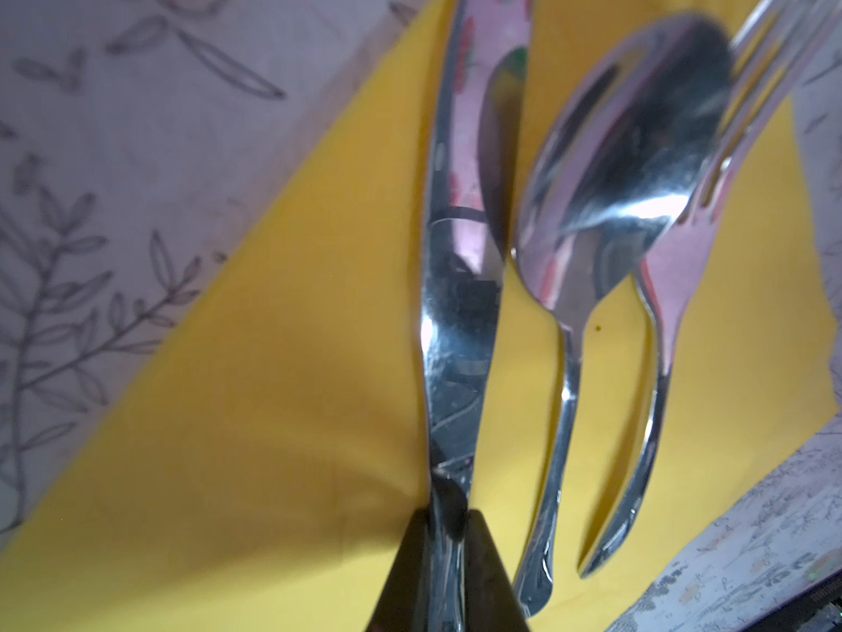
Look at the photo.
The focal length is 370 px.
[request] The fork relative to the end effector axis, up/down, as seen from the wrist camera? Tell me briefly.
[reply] The fork is 4.1 inches up.
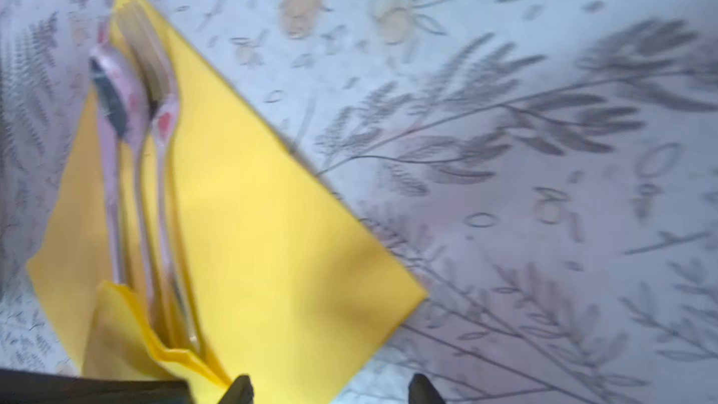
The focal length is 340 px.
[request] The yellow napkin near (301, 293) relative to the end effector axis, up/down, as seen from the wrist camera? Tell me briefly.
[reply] The yellow napkin is 0.1 inches up.
